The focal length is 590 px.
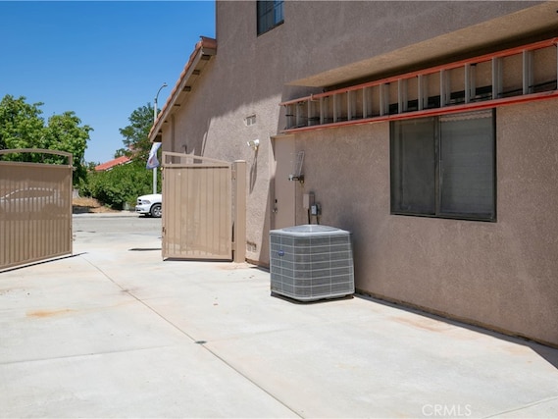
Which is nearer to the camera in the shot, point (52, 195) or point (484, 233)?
point (484, 233)

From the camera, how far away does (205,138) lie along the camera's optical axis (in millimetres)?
14643

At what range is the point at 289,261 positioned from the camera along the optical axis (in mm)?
8197

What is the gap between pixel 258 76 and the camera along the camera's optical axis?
461 inches

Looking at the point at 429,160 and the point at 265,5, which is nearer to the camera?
the point at 429,160

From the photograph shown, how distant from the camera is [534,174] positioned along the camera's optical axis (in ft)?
19.8

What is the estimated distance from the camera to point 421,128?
7608 millimetres

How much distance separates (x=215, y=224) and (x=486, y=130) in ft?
22.8

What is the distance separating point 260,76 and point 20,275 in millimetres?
5867

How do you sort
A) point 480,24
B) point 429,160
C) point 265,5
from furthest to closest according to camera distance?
point 265,5 > point 429,160 > point 480,24

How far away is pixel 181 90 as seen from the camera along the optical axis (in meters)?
15.3

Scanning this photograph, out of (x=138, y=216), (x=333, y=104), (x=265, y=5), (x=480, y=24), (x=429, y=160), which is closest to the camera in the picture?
(x=480, y=24)

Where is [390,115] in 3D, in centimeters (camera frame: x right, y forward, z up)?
(149, 789, 126)

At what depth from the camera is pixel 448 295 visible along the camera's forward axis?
714 centimetres

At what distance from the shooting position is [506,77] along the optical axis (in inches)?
253

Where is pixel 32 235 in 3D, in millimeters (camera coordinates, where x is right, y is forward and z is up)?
(-4906, 11729, -528)

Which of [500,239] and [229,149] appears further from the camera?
[229,149]

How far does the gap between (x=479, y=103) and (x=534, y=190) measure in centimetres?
118

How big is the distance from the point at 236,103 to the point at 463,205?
6938 mm

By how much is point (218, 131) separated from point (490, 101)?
8364 millimetres

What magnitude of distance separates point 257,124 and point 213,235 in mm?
2527

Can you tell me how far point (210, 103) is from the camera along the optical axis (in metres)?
14.2

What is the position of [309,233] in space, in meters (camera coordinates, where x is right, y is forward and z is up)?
(0.42, 8.13, -0.32)
